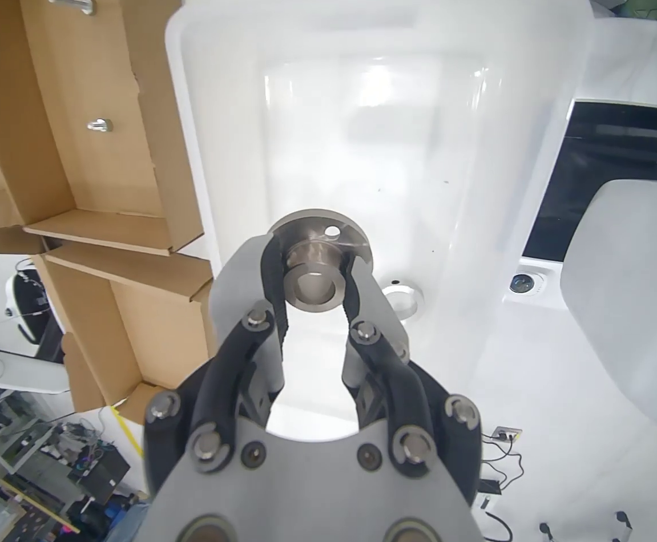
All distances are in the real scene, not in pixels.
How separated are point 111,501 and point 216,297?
5.427 metres

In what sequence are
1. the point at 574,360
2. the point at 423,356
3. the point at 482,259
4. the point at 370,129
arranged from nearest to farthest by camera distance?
the point at 370,129, the point at 482,259, the point at 423,356, the point at 574,360

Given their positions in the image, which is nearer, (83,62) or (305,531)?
(305,531)

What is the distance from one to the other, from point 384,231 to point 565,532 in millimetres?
3024

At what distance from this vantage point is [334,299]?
0.130m

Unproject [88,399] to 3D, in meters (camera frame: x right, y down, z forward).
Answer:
(-0.436, 0.234, 0.452)

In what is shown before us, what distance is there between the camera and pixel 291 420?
433mm

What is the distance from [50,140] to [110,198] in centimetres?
9.4

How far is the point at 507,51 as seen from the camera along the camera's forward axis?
0.177 m

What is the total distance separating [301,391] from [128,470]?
3.989 m

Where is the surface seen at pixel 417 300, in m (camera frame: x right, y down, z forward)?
(0.085, 0.028, 0.266)

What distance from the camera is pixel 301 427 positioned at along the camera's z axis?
1.429 feet

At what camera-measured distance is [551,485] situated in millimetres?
1528

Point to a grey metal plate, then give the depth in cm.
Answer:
(309, 473), 5.6 cm

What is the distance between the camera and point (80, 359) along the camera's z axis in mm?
513

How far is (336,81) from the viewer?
20.6 cm

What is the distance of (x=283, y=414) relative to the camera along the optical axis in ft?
1.410

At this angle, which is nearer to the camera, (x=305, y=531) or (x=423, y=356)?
(x=305, y=531)
